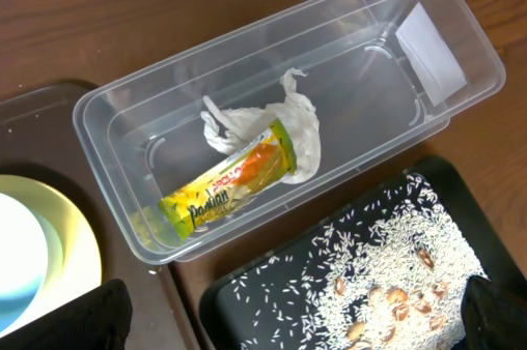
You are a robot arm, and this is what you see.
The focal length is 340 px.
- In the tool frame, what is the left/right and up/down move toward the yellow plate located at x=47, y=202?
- Left: 217 millimetres, down: 66 millimetres
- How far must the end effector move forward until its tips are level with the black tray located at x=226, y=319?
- 162 millimetres
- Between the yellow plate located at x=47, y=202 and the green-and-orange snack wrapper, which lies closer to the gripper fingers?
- The green-and-orange snack wrapper
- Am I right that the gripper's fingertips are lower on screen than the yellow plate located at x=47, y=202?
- Yes
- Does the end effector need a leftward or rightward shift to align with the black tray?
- Left
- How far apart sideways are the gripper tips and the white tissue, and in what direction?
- Left: 42 millimetres
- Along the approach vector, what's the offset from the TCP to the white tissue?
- 244 millimetres
